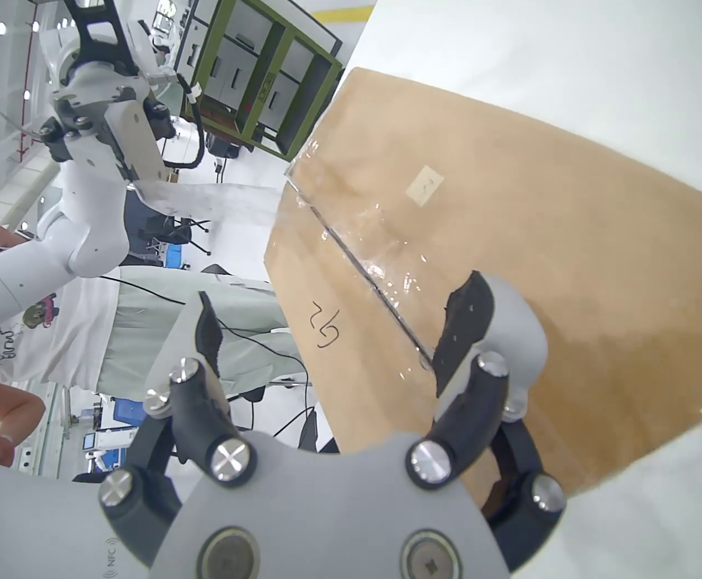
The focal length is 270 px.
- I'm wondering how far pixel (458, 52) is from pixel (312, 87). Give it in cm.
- 145.8 cm
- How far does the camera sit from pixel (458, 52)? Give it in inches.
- 13.0 in
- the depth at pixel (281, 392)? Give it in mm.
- 1581 mm
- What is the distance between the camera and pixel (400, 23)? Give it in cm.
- 40.4 cm
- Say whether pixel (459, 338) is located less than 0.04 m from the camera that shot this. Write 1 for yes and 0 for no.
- 0
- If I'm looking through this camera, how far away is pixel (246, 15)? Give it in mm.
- 1172 mm
